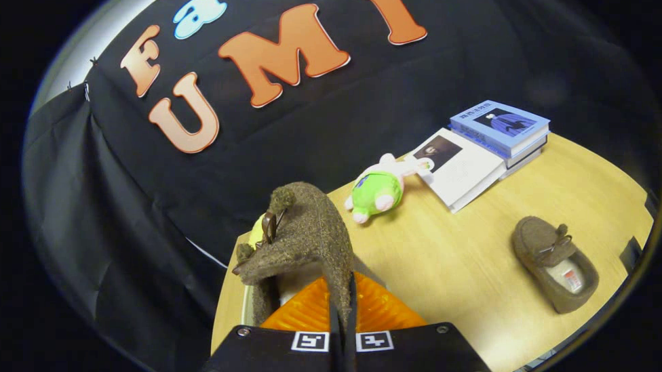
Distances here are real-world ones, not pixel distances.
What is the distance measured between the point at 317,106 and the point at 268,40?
31.4cm

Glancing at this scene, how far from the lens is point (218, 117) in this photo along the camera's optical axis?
0.689 m

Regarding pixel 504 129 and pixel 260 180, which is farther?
pixel 260 180

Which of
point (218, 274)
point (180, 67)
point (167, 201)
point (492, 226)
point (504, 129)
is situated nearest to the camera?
point (492, 226)

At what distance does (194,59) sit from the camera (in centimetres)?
55.4

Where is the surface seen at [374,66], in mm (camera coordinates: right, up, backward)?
(132, 439, -603)

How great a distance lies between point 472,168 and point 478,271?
10.00 inches

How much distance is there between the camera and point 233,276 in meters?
0.637

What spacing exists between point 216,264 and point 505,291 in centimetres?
128.3

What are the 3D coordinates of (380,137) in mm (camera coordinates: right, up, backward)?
(170, 194, -742)

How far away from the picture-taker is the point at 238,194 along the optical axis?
87.4 centimetres

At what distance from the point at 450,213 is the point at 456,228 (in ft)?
0.158

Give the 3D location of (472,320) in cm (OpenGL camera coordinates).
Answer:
(20.7, -23.7, -22.1)

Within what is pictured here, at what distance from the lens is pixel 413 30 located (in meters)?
0.522

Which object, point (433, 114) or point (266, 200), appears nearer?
point (433, 114)

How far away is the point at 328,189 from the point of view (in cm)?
85.8

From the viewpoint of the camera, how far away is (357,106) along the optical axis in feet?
2.230

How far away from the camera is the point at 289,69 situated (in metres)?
0.606

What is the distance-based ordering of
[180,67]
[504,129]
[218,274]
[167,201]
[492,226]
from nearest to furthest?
[492,226] < [504,129] < [180,67] < [167,201] < [218,274]

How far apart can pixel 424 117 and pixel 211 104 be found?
29.96 inches

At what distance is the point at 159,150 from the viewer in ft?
2.450

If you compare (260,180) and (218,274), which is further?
(218,274)

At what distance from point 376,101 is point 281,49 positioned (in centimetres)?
37.0
